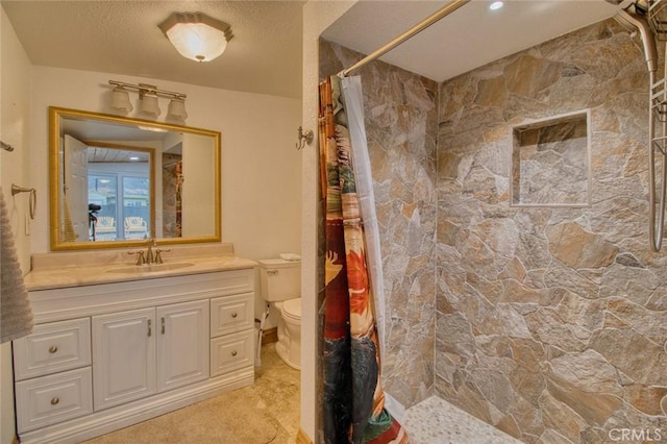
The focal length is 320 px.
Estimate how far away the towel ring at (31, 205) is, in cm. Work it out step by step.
Endpoints: (32, 187), (32, 219)
Real span ≈ 19.4 cm
Apparent span = 219 − 187 = 32 px
Distance from the camera = focal length × real span ÷ apparent span = 320 × 19.4 ÷ 32 = 194.0 cm
